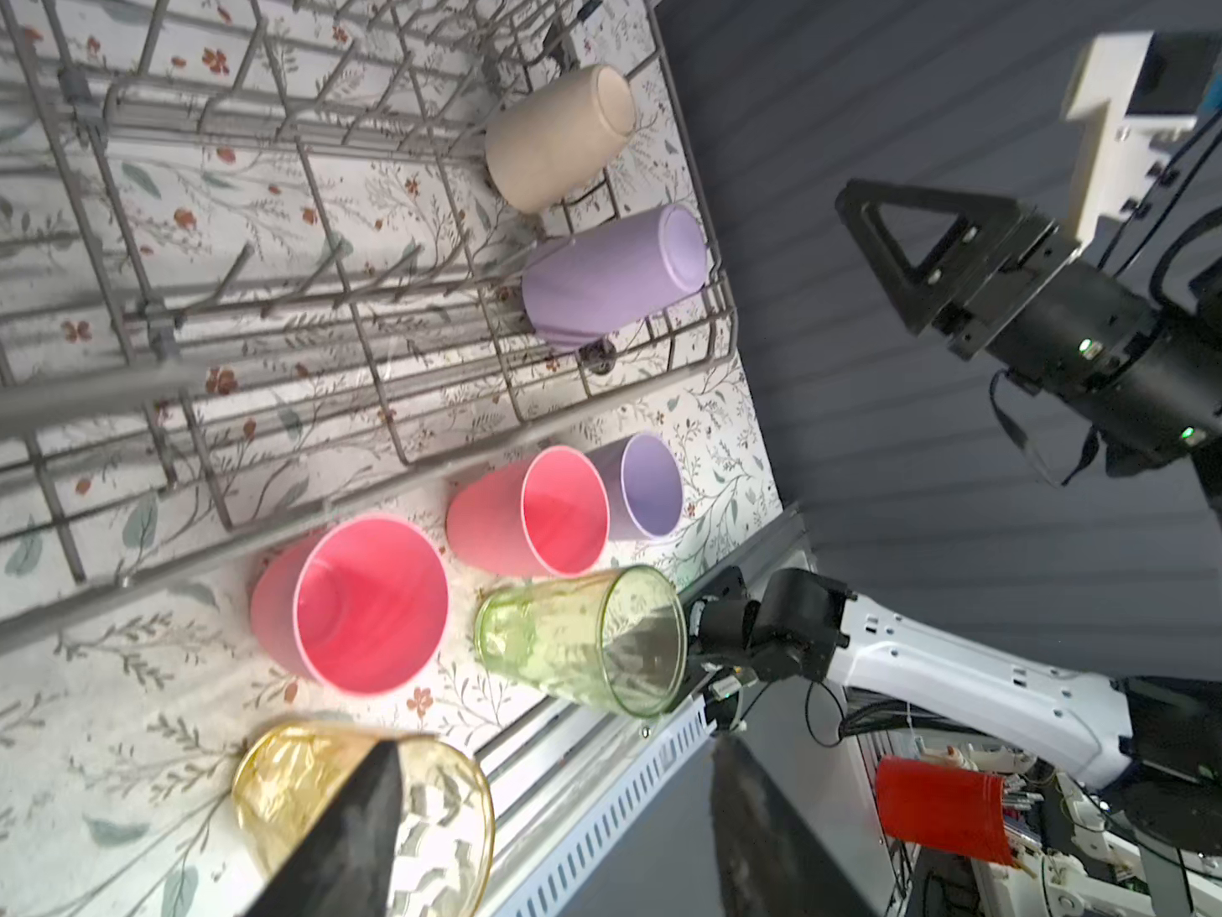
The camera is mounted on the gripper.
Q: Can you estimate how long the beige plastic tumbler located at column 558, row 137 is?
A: 12.1 centimeters.
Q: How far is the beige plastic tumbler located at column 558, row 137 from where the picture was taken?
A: 41.6 centimeters, roughly.
